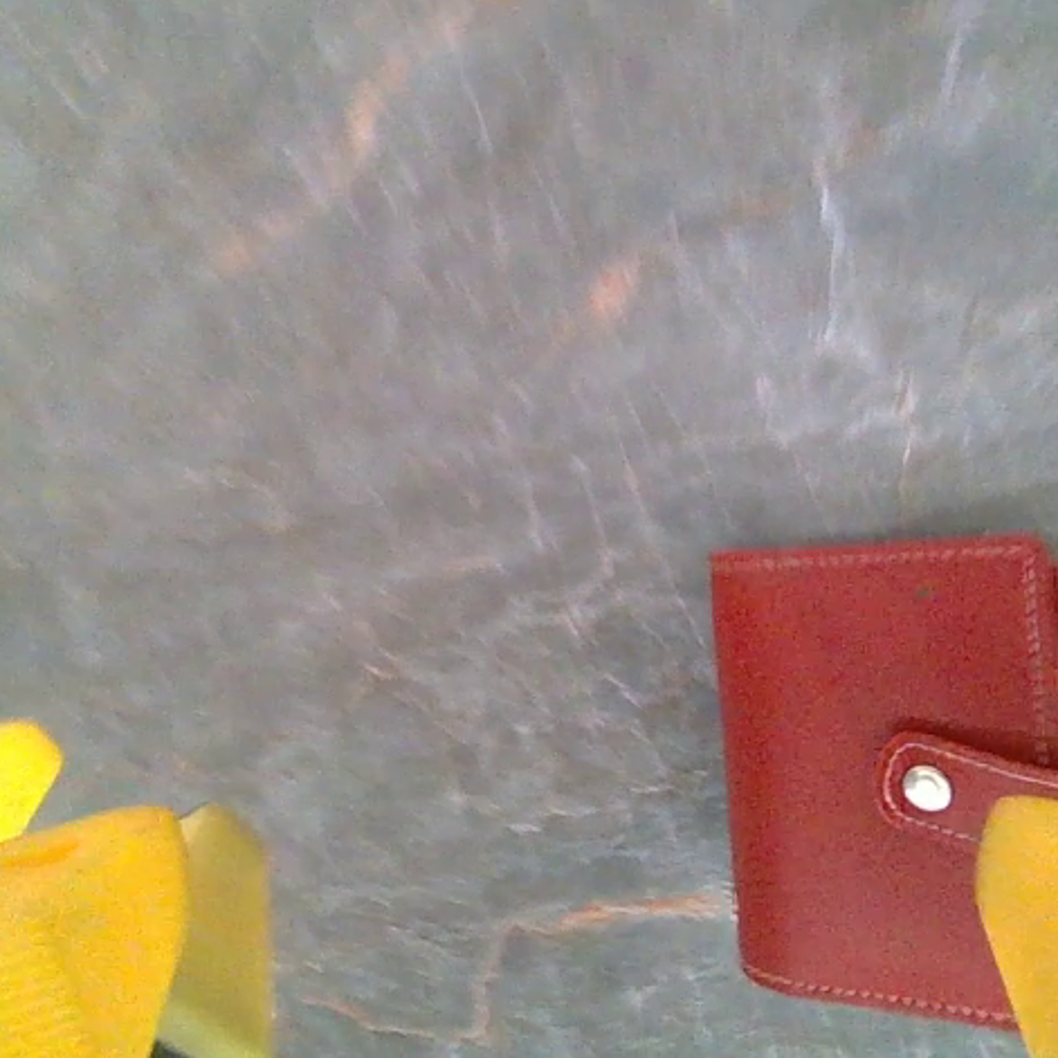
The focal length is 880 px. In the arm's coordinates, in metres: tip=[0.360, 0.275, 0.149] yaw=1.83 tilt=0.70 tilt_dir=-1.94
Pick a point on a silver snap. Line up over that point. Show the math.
Silver snap: pixel (928, 787)
Where the gripper would land: (888, 645)
Offset right in the image ≈ 0.010 m
Offset up in the image ≈ -0.029 m
Image right, in the arm's axes = (cos(yaw), sin(yaw)) = (cos(1.83), sin(1.83)) = (-0.256, 0.967)
Image up, in the arm's axes = (-sin(yaw), cos(yaw)) = (-0.967, -0.256)
Move = offset right · image right + offset up · image up = 0.010 · (-0.256, 0.967) + (-0.029) · (-0.967, -0.256) = (0.025, 0.017) m
New position = tip + move = (0.360, 0.275) + (0.025, 0.017) = (0.385, 0.292) m
Length of the move = √(0.025² + 0.017²) = 0.030 m
Lined up before moving (within 0.02 m)? 0.030 ≥ 0.02, so no
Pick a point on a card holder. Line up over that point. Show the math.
Card holder: pixel (881, 767)
Where the gripper would land: (888, 645)
Offset right in the image ≈ 0.000 m
Offset up in the image ≈ -0.027 m
Image right, in the arm's axes = (cos(yaw), sin(yaw)) = (cos(1.83), sin(1.83)) = (-0.256, 0.967)
Image up, in the arm's axes = (-sin(yaw), cos(yaw)) = (-0.967, -0.256)
Move = offset right · image right + offset up · image up = 0.000 · (-0.256, 0.967) + (-0.027) · (-0.967, -0.256) = (0.026, 0.007) m
New position = tip + move = (0.360, 0.275) + (0.026, 0.007) = (0.386, 0.282) m
Length of the move = √(0.026² + 0.007²) = 0.027 m
Lined up before moving (within 0.02 m)? 0.027 ≥ 0.02, so no
